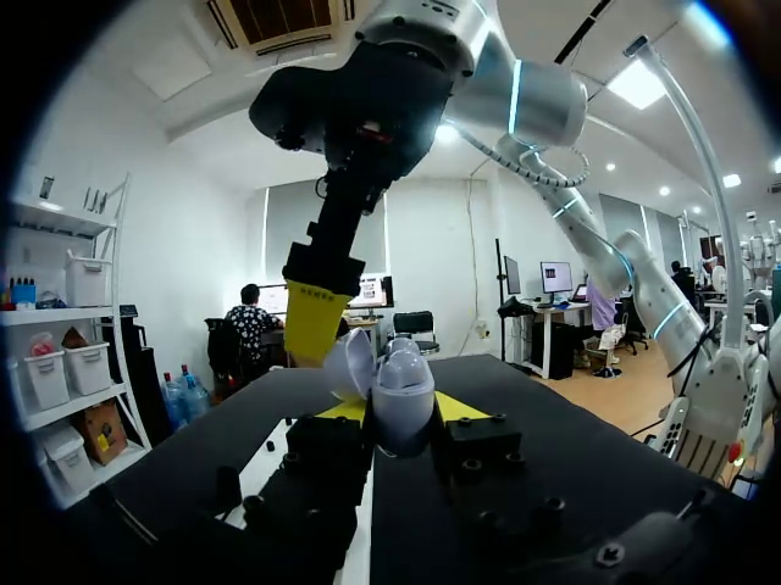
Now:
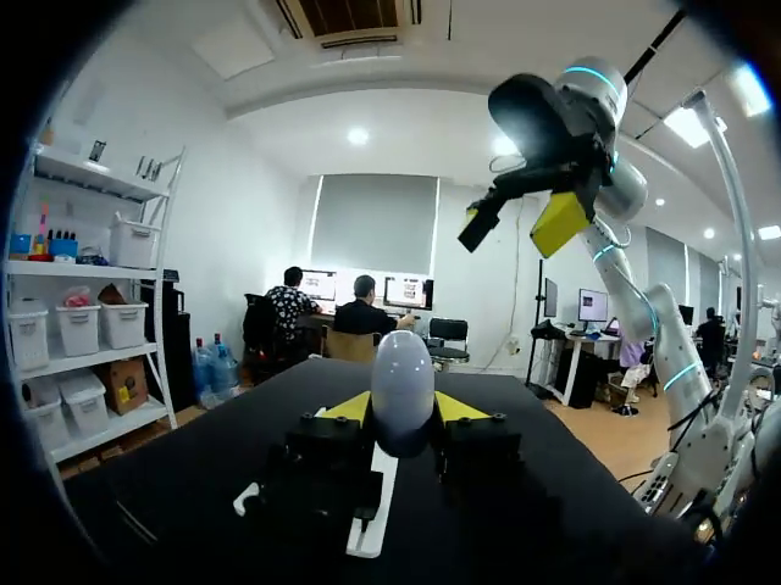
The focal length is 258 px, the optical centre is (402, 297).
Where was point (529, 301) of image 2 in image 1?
[490, 283]
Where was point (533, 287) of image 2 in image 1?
[493, 267]
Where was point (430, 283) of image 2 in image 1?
[388, 280]
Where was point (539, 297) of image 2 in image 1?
[501, 276]
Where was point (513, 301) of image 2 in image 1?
[474, 286]
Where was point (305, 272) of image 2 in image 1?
[262, 288]
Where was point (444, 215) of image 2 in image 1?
[394, 210]
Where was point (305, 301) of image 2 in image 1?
[265, 317]
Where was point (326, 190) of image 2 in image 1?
[273, 202]
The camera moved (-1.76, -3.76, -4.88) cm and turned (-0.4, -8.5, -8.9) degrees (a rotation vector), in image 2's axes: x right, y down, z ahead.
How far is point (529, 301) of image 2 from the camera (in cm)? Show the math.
Same point in image 1: (490, 283)
Lens distortion: too large to triangulate
Depth ≈ 284.6 cm
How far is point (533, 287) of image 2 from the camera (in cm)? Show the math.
Same point in image 1: (493, 267)
Lens distortion: too large to triangulate
Depth ≈ 284.5 cm
